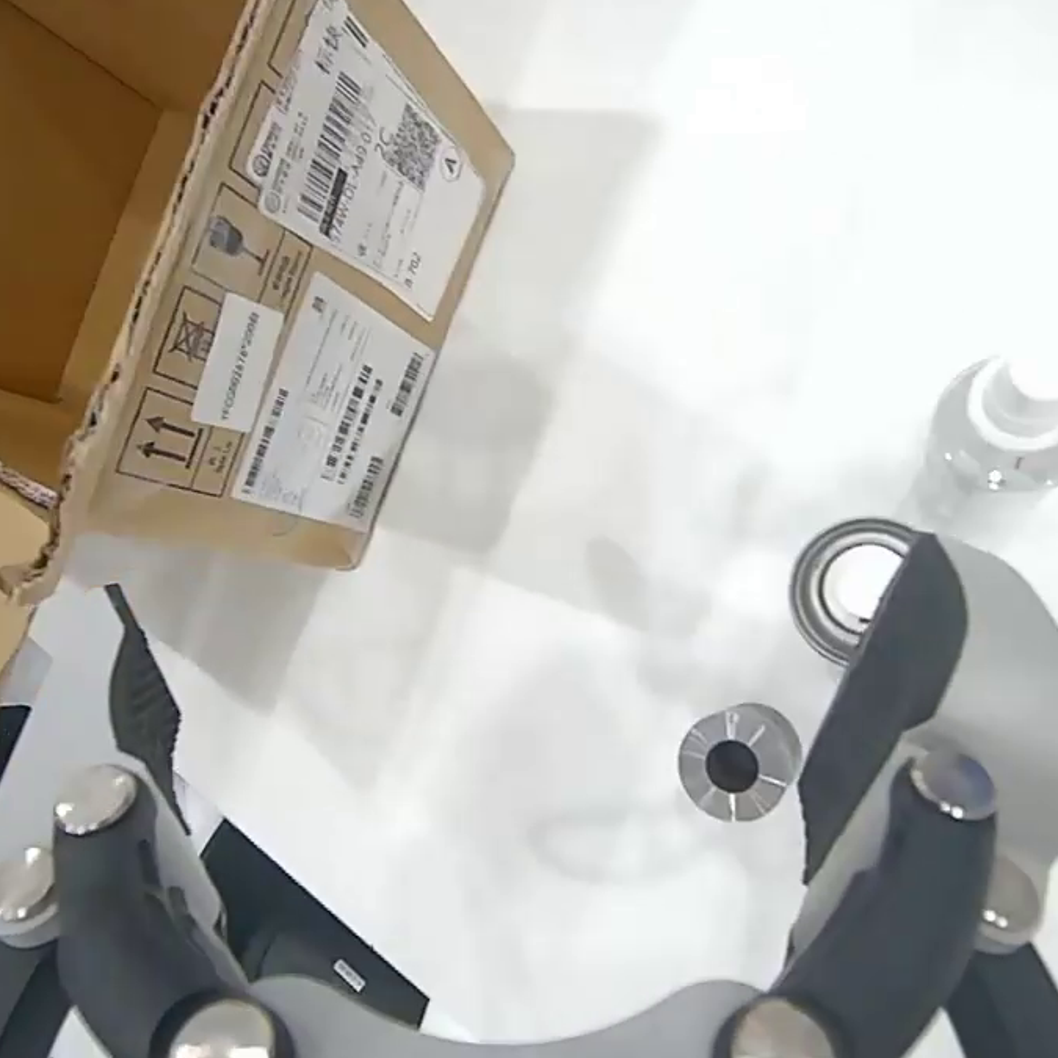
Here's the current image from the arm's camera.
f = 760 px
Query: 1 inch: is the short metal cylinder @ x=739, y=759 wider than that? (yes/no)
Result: Yes.
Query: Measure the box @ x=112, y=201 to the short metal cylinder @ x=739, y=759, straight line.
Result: About 21.2 inches.
